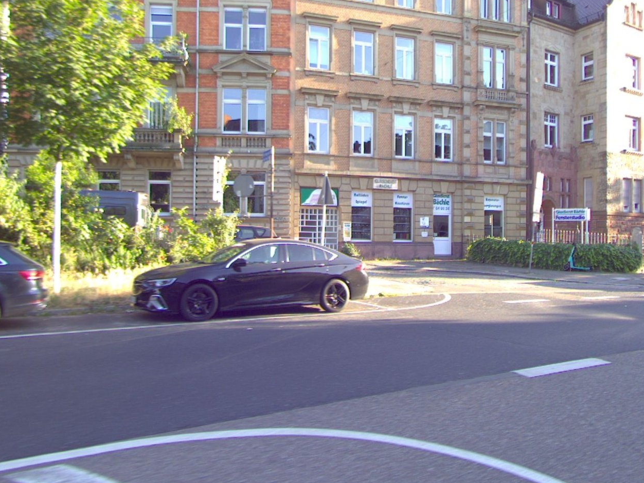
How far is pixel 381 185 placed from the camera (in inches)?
1009

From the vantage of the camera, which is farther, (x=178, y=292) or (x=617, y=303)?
(x=617, y=303)

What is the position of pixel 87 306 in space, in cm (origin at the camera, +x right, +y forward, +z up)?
(-465, 1000, -124)

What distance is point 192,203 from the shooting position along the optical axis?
23.8 metres

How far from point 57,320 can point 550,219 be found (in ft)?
72.6

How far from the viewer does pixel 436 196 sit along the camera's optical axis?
27.1 metres

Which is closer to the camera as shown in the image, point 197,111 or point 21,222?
point 21,222

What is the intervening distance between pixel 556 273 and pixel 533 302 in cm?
930

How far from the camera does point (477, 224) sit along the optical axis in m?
27.3

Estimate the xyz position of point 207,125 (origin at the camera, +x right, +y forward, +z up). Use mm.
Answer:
(-5439, 23758, 5271)

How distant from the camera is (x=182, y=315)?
9132 mm

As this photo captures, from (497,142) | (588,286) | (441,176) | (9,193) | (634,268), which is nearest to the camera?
(9,193)

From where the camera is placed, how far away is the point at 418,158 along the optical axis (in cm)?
2640

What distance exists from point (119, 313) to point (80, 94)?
416cm

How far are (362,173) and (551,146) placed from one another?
12.1m

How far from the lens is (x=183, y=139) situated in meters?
23.7

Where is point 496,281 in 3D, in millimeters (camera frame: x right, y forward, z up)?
(5802, 17007, -1267)

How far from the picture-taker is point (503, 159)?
91.5 feet

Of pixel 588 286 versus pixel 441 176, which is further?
pixel 441 176

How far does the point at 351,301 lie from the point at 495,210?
811 inches

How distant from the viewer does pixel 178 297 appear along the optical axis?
880 cm

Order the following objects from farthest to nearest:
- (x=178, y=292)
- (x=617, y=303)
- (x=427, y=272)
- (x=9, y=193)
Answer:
(x=427, y=272)
(x=9, y=193)
(x=617, y=303)
(x=178, y=292)

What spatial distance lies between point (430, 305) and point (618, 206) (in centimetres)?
2443
